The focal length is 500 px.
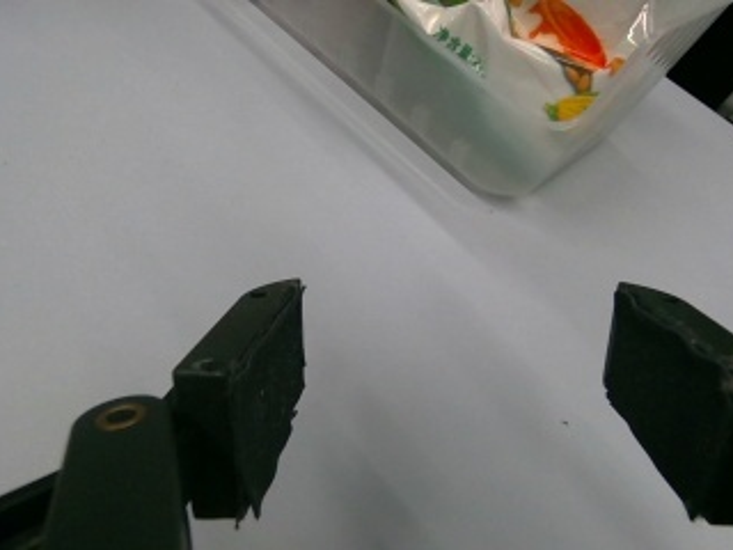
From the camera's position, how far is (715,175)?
0.954ft

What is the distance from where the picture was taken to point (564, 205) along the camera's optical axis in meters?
0.238

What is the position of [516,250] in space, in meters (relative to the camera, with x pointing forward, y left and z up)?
(0.211, -0.065, 0.010)

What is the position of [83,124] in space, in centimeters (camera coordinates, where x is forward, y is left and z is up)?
(19.9, 10.8, 5.7)

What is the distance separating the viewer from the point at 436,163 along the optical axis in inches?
9.15

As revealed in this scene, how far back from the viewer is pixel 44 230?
16.9 cm

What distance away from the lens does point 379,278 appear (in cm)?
18.7

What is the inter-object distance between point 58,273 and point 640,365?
0.164m

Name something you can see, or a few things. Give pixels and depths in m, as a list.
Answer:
- bin [438,104]: 0.211 m

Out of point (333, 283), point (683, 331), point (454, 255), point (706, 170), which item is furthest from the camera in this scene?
point (706, 170)

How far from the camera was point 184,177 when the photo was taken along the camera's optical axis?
194 mm

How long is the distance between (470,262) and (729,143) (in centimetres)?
25.4

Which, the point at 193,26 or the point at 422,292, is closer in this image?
the point at 422,292

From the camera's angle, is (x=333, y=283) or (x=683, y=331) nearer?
(x=683, y=331)

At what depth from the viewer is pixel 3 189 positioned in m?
0.175

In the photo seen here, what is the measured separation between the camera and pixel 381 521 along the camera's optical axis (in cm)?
13.9

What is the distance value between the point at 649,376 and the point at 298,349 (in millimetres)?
63

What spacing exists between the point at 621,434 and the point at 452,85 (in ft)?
0.489
